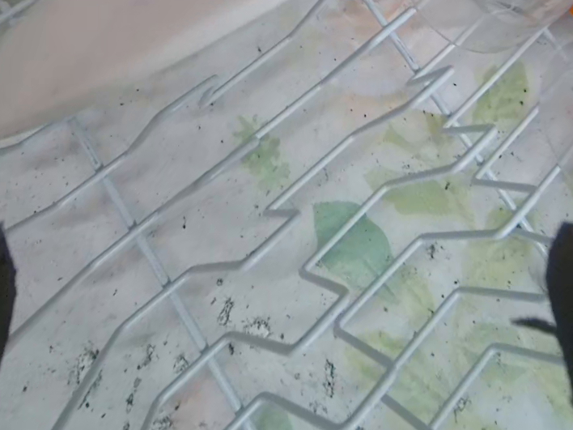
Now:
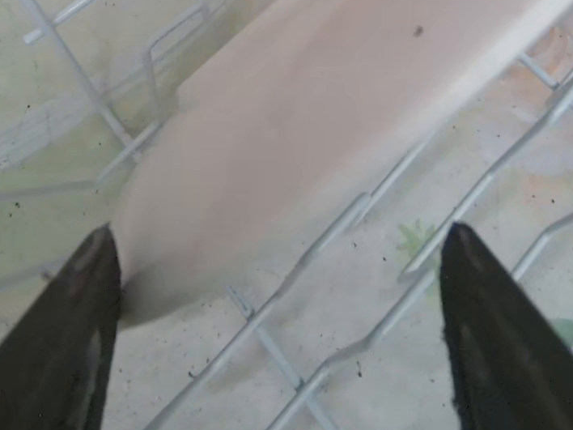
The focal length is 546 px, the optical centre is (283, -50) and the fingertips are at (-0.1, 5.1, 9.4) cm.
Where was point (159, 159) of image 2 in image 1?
[31, 23]
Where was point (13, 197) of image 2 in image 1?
out of view
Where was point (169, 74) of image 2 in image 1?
out of view
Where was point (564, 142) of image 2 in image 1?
[384, 73]
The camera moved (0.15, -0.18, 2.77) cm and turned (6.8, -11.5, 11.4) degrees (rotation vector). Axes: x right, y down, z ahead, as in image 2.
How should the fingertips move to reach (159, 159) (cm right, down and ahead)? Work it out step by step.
Same point in image 1: (31, 23)
Lens distortion: small, but non-square pixels can throw off triangulation
Depth by eye ≈ 11.3 cm
Right of the camera ≈ -2.6 cm
Down from the camera ≈ 4.0 cm
From the fingertips = (right, down, depth) - fingertips = (-2.6, 4.0, 11.3) - (-0.1, 5.1, 9.4) = (-2.5, -1.1, 1.9) cm
Between the fingers? no
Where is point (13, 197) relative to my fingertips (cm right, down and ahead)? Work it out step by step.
Same point in image 1: out of view, so can't triangulate
Depth by eye ≈ 23.3 cm
Right of the camera ≈ -11.5 cm
Down from the camera ≈ 9.9 cm
From the fingertips = (right, down, depth) - fingertips = (-11.5, 9.9, 23.3) - (-0.1, 5.1, 9.4) = (-11.4, 4.8, 13.9) cm
Between the fingers? no
